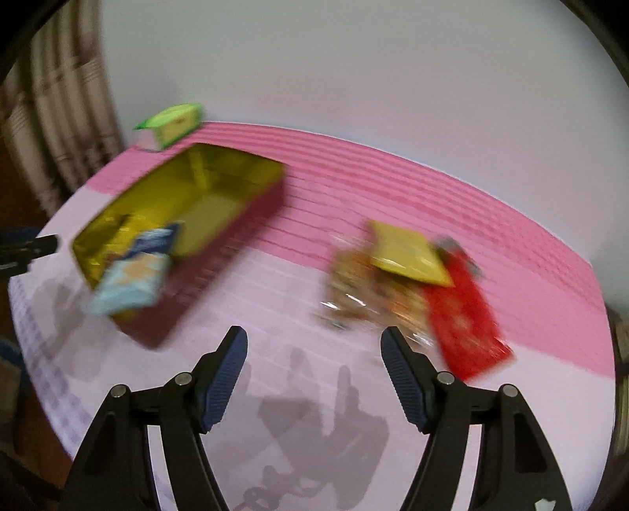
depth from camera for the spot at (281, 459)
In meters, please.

~0.134 metres.

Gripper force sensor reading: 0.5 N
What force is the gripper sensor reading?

0.5 N

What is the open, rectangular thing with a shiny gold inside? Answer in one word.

Box

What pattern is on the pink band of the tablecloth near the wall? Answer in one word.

Stripes

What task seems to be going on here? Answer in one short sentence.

The robot seems to be packing snack packets into a box.

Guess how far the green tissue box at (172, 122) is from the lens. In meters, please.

~0.365 metres.

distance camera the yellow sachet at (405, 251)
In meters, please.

~0.206 metres.

